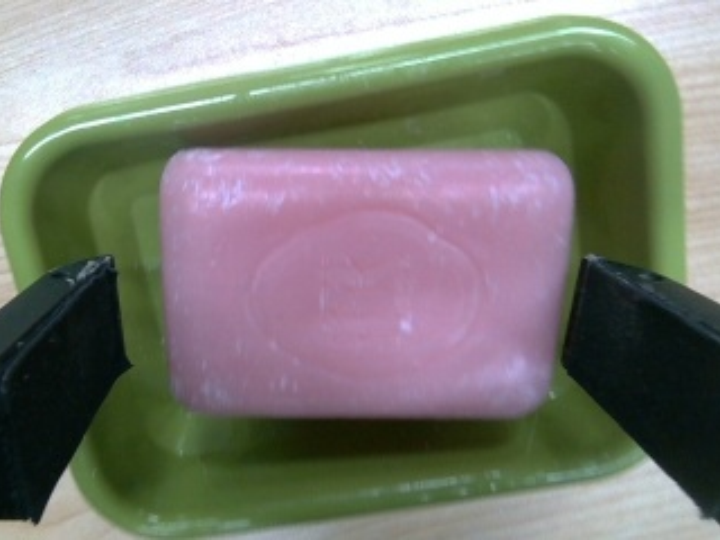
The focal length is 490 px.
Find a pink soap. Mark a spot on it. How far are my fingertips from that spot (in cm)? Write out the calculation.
Where the fingertips would meet: pixel (336, 278), depth ≈ 11.2 cm
Pink soap: pixel (367, 280), depth ≈ 8.7 cm
Ahead = object depth - fingertip depth = 8.7 - 11.2 = -2.5 cm
Right of the fingertips ≈ 0.3 cm
Down from the fingertips ≈ 0.0 cm
Distance = sqrt(ahead^2 + right^2 + down^2) = sqrt((-2.5)^2 + 0.3^2 + 0.0^2) = 2.5 cm
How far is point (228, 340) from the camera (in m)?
0.090
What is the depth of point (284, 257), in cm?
8.7
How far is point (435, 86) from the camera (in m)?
0.092
